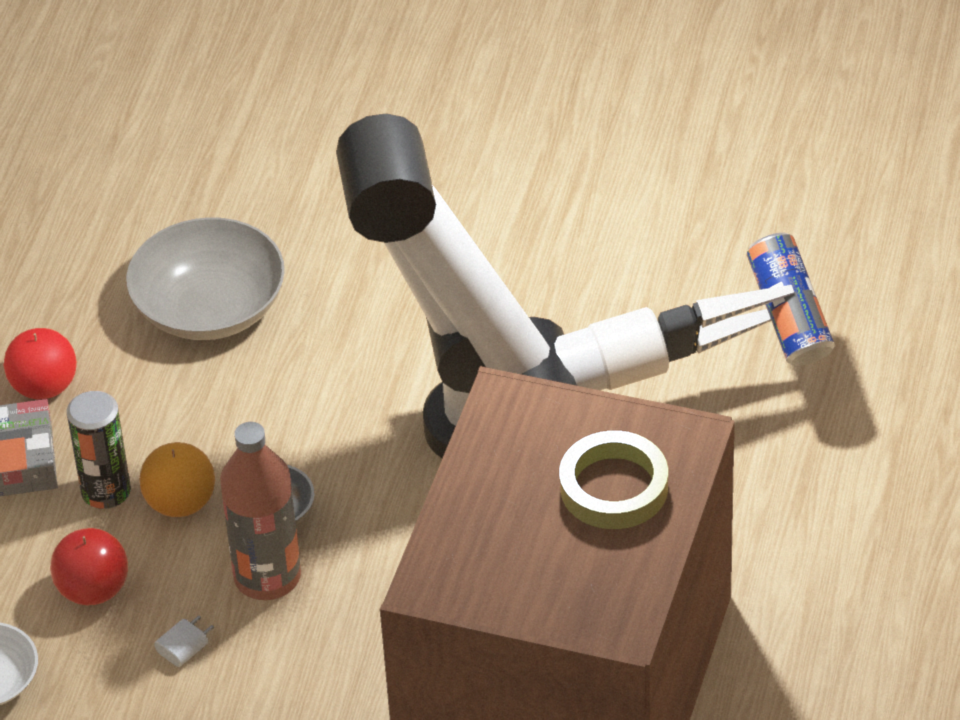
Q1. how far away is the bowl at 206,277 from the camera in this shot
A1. 4.11 m

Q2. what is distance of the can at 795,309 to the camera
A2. 3.85 m

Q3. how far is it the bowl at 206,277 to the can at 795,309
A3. 0.68 m

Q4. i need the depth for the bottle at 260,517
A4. 3.70 m

